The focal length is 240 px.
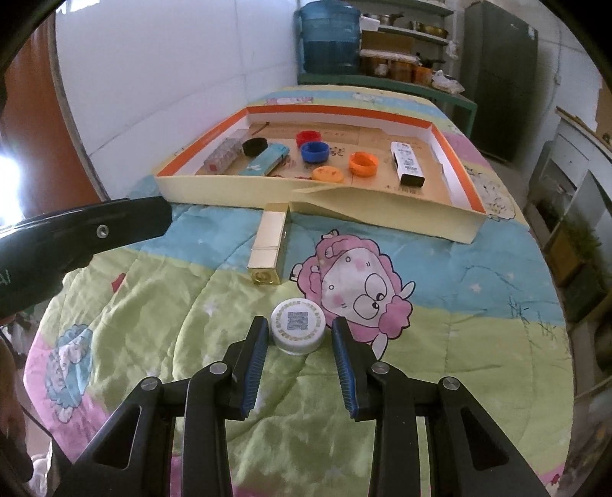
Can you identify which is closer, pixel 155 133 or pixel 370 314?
pixel 370 314

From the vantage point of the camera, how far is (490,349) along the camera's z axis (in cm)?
10.7

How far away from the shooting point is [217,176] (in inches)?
6.82

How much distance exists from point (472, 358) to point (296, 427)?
0.108m

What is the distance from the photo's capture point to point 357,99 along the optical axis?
459 millimetres

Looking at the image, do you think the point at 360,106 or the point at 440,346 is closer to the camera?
the point at 440,346

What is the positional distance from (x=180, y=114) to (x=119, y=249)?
0.269 metres

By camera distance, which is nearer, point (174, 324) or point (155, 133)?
point (174, 324)

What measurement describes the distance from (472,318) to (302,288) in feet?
0.379

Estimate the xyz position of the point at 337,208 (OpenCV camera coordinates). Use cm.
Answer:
(2.7, -4.0, 17.2)

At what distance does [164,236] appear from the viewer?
0.181 meters

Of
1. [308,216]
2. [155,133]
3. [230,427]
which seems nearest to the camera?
[230,427]

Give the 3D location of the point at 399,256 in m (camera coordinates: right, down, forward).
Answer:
(0.068, -0.004, 0.155)

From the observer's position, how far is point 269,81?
1.863 feet

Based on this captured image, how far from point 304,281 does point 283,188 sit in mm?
71

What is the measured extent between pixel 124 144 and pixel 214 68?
0.872ft

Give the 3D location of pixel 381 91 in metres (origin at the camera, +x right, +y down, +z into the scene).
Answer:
(0.245, -0.521, 0.555)

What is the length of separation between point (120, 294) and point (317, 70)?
1090mm

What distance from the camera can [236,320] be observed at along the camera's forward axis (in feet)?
0.438

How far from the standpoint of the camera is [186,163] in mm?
230

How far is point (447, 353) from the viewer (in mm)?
111

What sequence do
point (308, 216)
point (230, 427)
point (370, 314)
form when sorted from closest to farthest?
point (230, 427) → point (370, 314) → point (308, 216)

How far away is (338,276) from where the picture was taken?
0.149 meters
